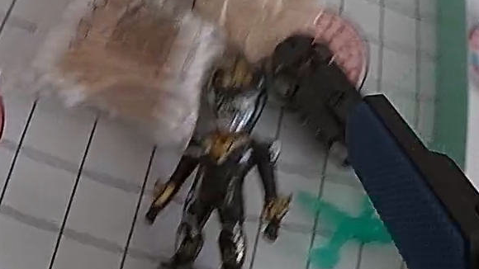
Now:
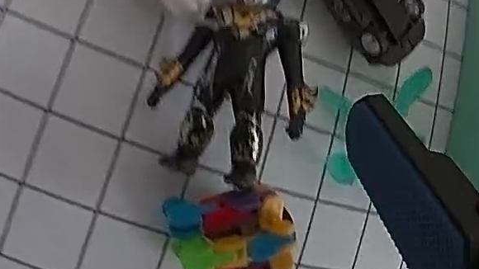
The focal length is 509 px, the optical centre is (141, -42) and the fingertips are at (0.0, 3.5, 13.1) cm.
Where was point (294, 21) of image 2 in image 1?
[266, 143]
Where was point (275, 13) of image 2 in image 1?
[249, 138]
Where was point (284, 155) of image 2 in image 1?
[269, 253]
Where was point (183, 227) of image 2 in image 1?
out of view
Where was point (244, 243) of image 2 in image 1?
out of view
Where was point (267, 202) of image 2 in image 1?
out of view
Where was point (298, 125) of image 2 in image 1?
[276, 229]
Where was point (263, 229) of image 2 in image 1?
out of view
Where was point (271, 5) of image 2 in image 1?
[245, 131]
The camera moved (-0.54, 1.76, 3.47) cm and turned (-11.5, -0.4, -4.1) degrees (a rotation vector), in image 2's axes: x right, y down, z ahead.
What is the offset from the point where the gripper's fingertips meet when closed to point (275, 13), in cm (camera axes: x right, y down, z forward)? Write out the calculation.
Same point in image 1: (249, 138)
Lens distortion: too large to triangulate
Estimated depth: about 18.1 cm
Right of the camera = (x - centre x) * depth / focal length = (275 - 141) * 18.1 / 509 = 4.8 cm
Down from the camera = (y - centre y) * depth / focal length = (13 - (-42)) * 18.1 / 509 = 2.0 cm
From the fingertips = (right, down, depth) - fingertips = (4.8, 2.0, 18.1) - (0.0, 3.5, 13.1) = (4.8, -1.5, 5.0) cm
Would the fingertips close on that exact spot? no
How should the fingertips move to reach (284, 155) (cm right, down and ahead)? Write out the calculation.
Same point in image 1: (269, 253)
Lens distortion: too large to triangulate
Estimated depth: about 19.0 cm
Right of the camera: about 5.8 cm
Down from the camera: about 8.0 cm
From the fingertips = (right, down, depth) - fingertips = (5.8, 8.0, 19.0) - (0.0, 3.5, 13.1) = (5.8, 4.5, 5.9) cm
Would the fingertips close on that exact spot? no
